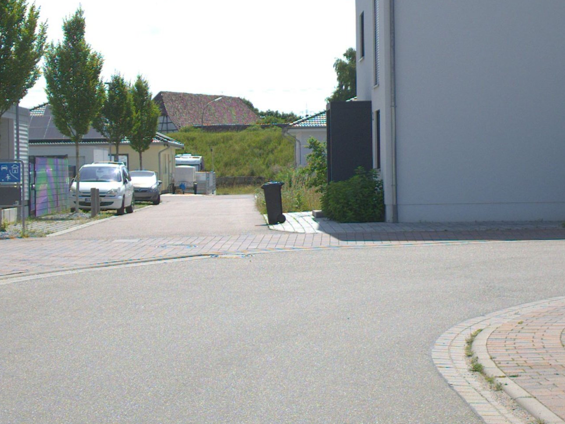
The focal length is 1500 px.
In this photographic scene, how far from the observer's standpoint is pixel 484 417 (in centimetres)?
963

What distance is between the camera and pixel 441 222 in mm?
32870

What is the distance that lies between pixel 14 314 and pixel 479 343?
192 inches

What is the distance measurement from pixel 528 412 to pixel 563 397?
54cm

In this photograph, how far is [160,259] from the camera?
2386 centimetres

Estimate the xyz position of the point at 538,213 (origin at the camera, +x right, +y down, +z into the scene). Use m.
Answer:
(5.60, 0.03, 33.02)

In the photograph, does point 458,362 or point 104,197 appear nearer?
point 458,362

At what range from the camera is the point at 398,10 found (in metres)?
32.8

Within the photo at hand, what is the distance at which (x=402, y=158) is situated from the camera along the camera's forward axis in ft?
108

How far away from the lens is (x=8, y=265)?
72.8 feet

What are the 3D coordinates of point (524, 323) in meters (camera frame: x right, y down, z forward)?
(2.42, 1.11, 15.06)

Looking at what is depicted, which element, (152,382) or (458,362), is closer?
(152,382)

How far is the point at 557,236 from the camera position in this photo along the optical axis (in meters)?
28.4

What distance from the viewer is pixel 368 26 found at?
41.0 meters

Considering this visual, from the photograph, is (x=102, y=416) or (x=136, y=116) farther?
(x=136, y=116)

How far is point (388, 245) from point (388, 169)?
22.8 ft

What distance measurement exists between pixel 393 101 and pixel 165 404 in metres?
24.9

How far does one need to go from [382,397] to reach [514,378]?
134cm

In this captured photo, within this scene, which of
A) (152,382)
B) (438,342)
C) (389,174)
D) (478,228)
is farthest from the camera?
(389,174)

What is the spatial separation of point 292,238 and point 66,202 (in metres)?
22.5

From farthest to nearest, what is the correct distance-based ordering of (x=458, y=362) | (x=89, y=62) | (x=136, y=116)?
(x=136, y=116) > (x=89, y=62) > (x=458, y=362)

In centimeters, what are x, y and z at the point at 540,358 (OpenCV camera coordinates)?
(209, 118, 1227)

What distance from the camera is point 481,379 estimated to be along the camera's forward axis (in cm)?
1127
